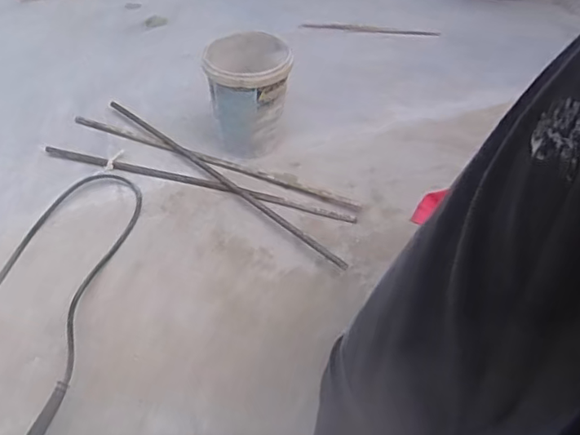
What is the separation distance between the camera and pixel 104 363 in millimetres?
618

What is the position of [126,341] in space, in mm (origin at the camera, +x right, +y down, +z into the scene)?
(-188, 142, 637)

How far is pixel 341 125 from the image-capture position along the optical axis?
2.857 feet

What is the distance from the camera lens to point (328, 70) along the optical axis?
945 millimetres

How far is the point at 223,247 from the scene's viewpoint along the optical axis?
0.722 meters

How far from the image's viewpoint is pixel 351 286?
27.32 inches

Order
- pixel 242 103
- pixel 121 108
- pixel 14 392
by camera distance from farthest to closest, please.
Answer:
1. pixel 121 108
2. pixel 242 103
3. pixel 14 392

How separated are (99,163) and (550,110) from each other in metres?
0.716

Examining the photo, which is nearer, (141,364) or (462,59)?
(141,364)

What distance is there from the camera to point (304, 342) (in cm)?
65.7

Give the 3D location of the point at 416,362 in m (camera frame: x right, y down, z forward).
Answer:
(0.058, 0.067, 0.274)

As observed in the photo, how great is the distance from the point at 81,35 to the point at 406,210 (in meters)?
0.695

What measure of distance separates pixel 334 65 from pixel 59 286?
0.572 meters

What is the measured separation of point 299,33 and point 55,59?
44.8cm

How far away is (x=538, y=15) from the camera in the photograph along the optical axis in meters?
1.084

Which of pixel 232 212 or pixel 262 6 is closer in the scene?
pixel 232 212

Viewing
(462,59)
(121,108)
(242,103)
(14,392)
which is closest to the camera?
(14,392)

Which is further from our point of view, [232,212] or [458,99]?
[458,99]

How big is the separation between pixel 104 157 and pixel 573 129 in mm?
733

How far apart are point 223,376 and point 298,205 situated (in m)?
0.251

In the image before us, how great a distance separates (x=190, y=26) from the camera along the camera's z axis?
102.8 centimetres

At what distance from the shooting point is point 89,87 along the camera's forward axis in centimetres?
91.3

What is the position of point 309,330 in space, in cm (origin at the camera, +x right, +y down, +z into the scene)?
(2.0, 13.1, 66.7)
